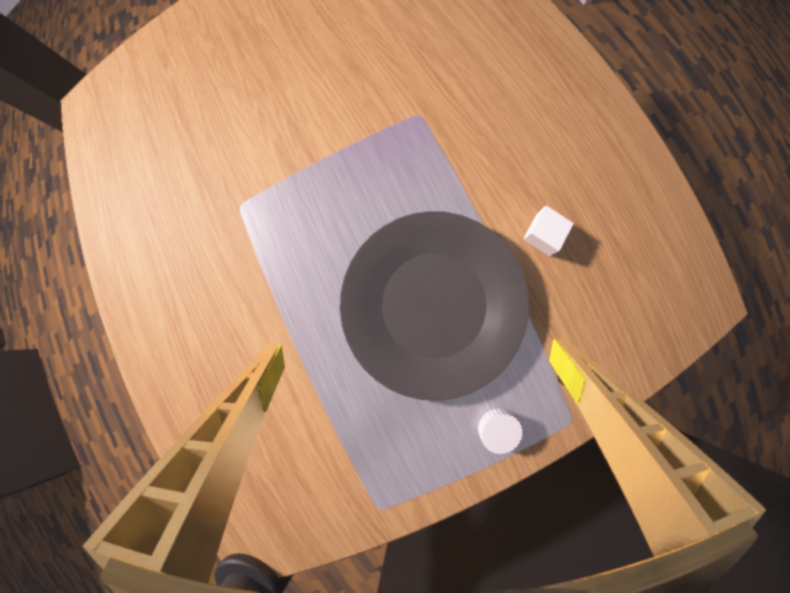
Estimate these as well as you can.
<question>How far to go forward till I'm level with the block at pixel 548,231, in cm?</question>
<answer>23 centimetres</answer>
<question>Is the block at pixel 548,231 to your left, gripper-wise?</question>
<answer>No</answer>
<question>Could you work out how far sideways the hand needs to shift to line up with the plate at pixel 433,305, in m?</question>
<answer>Right 0.03 metres</answer>
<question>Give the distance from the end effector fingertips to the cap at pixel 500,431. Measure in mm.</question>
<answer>253 millimetres</answer>
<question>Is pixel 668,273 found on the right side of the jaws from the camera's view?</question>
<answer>Yes</answer>
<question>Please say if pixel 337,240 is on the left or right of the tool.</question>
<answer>Left</answer>
